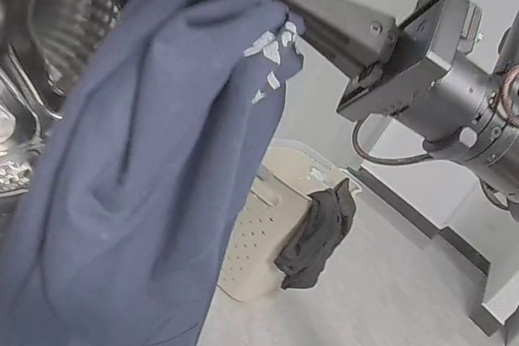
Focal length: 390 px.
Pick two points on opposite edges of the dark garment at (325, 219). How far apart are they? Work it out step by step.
Actual span ≈ 32.0 cm
Edge pixels: (287, 288), (348, 180)
Span in pixels = √((348 − 287)² + (288 − 180)²) = 124 px
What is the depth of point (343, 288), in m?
1.311
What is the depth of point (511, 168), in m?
0.201
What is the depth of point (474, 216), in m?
2.276
